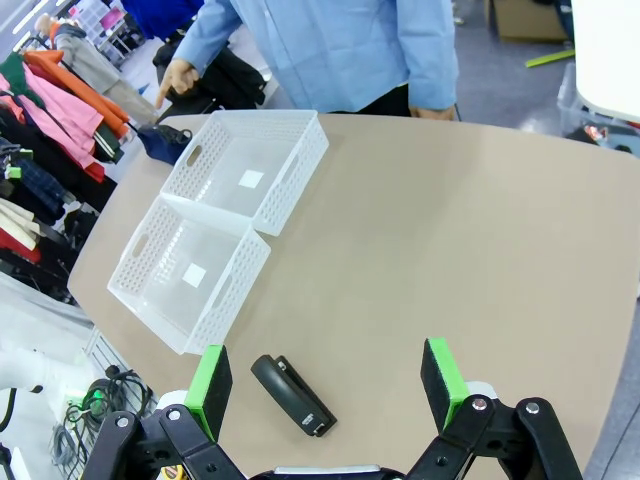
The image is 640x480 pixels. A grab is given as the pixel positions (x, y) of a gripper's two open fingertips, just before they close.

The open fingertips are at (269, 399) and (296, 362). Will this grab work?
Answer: Yes

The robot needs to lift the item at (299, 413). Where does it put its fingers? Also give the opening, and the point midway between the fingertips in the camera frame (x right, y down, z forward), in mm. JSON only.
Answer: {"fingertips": [[280, 411], [310, 379]], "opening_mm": 57, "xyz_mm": [-31, 184, 422]}

